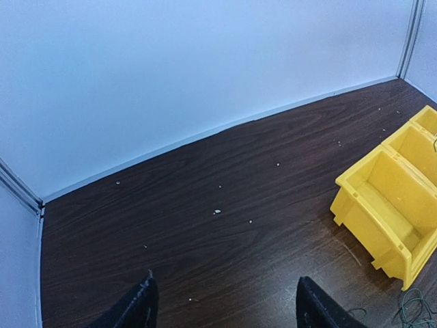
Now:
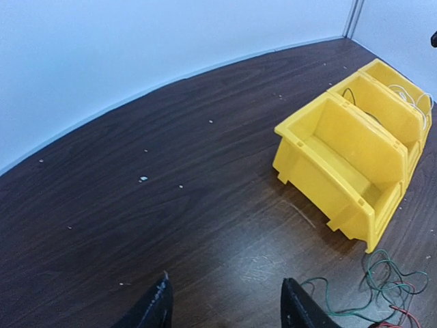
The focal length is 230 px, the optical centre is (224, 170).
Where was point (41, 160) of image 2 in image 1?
[117, 182]
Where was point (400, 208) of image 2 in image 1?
[436, 252]
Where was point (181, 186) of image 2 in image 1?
[250, 221]
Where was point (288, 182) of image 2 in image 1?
[342, 224]
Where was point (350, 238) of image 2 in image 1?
[390, 277]
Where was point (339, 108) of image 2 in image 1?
[390, 160]
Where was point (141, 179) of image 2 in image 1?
[215, 211]
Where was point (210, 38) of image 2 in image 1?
[277, 83]
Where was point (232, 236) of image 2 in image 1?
[291, 267]
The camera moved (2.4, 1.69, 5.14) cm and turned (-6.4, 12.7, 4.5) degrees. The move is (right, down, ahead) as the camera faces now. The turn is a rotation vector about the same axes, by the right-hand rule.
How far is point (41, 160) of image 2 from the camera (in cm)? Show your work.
Match in image 1: (117, 182)
Lens distortion: too large to triangulate
Depth by eye ≈ 31.8 cm
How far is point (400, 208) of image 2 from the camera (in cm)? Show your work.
Match in image 1: (436, 252)
Lens distortion: too large to triangulate
Depth by eye ≈ 27.7 cm
